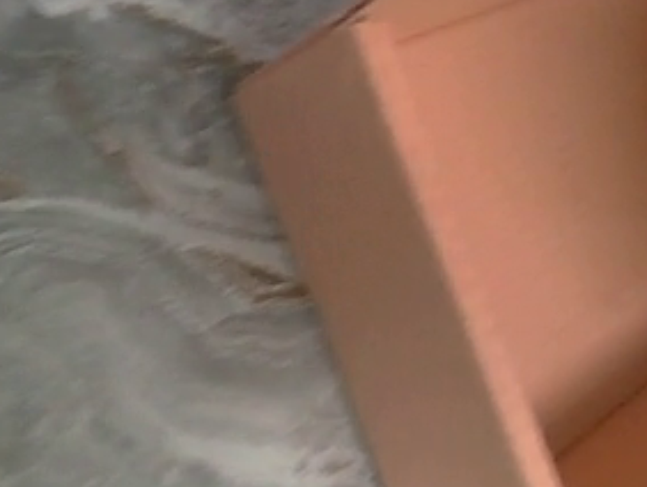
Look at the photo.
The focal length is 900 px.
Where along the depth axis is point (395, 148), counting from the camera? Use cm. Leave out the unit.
13.7
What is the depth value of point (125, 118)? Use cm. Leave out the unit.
15.3
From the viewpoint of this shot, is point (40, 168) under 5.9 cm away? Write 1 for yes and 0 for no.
0
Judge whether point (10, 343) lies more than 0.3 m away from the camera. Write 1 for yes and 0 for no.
0
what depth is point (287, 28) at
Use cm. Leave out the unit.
17.8
